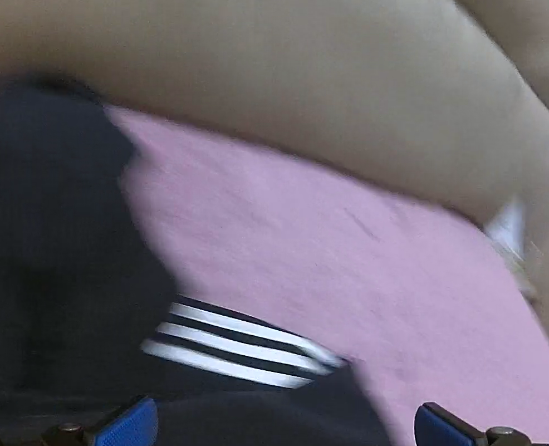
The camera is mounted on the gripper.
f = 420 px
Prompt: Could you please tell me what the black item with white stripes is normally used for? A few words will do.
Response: Wearing as clothing

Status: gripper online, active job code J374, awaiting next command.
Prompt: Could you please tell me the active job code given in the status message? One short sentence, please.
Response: The active job code is J374.

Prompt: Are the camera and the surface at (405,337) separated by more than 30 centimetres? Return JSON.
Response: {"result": true}

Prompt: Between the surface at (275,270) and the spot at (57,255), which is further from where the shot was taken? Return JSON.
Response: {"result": "surface at (275,270)"}

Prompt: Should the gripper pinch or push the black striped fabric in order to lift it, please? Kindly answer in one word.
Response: Pinch

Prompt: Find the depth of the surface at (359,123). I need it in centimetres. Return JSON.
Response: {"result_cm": 58.2}

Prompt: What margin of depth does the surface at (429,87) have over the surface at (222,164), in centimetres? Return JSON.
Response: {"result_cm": 9.1}

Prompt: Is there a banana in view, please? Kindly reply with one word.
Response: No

